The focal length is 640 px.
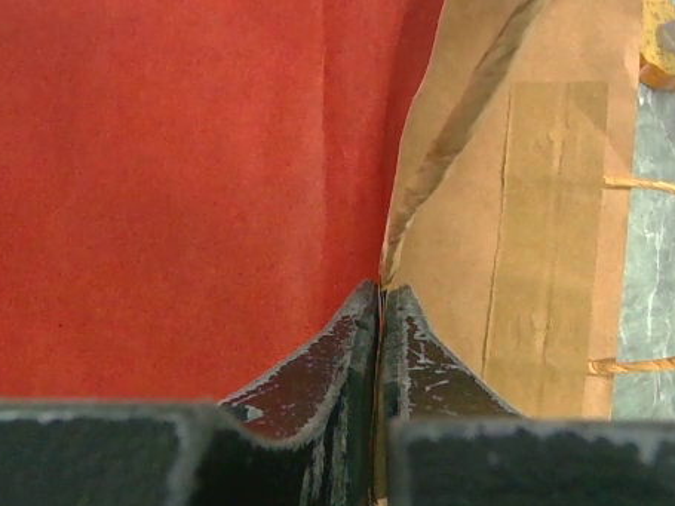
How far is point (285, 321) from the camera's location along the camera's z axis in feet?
1.07

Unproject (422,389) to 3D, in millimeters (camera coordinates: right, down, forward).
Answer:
(11, 18, 85)

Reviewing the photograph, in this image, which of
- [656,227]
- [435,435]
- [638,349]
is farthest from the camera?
[656,227]

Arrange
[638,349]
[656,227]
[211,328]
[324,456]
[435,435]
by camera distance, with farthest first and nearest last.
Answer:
[656,227] > [638,349] > [211,328] > [324,456] > [435,435]

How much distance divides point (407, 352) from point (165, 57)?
292mm

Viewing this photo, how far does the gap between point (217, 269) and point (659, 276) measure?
44.1 cm

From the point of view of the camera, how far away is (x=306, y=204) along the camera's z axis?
34.0 cm

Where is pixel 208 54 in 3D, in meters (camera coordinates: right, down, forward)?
(-0.069, -0.108, 0.351)

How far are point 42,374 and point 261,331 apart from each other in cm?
9.7

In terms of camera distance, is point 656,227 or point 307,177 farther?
point 656,227

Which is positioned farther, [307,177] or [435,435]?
[307,177]

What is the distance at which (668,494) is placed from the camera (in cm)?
3.0

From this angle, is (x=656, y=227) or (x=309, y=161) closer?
(x=309, y=161)

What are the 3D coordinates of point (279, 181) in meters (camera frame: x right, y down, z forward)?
(-0.030, -0.038, 0.343)

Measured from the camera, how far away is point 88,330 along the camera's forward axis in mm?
310

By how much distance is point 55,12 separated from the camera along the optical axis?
0.33 m

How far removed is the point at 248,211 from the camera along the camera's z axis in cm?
33.9

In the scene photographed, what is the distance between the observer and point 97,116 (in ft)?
1.08

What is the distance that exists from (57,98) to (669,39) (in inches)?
25.05

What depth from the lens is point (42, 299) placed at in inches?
12.06

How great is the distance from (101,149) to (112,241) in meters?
0.05

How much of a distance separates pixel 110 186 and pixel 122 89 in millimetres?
52

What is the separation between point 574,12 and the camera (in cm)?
20.3
